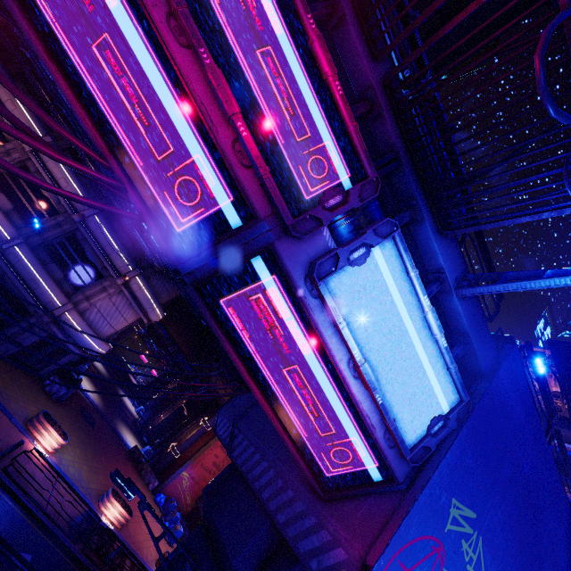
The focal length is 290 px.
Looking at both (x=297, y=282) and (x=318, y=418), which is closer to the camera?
(x=297, y=282)

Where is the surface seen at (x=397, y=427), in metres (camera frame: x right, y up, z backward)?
(1.75, -2.22, -4.46)

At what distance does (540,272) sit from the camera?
4.81 m

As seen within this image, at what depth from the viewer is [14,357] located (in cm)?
1845

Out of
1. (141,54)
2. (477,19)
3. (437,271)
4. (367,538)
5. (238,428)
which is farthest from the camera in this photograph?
(477,19)

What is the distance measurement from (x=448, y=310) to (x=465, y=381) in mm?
1756

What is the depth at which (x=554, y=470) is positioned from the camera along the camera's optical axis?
730 cm

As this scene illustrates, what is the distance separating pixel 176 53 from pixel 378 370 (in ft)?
16.2

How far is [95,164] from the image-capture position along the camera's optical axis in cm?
1767

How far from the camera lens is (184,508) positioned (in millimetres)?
28078

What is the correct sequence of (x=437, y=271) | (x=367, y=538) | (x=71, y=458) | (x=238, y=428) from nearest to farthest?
1. (x=367, y=538)
2. (x=437, y=271)
3. (x=238, y=428)
4. (x=71, y=458)

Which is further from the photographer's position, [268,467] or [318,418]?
[268,467]

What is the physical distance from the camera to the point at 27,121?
1780 centimetres

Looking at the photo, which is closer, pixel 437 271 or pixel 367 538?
pixel 367 538

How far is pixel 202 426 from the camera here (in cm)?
3128

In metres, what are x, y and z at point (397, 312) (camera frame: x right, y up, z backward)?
(1.73, -0.42, -4.41)

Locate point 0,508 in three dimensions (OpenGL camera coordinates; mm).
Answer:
(-10983, -8611, -11000)

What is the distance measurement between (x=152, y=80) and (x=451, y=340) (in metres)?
7.08

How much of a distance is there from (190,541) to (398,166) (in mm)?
10304

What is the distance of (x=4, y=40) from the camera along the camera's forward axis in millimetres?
16328

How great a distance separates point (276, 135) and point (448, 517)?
6884 millimetres

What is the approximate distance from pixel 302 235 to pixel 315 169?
0.92 m

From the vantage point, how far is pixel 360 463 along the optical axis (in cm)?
502
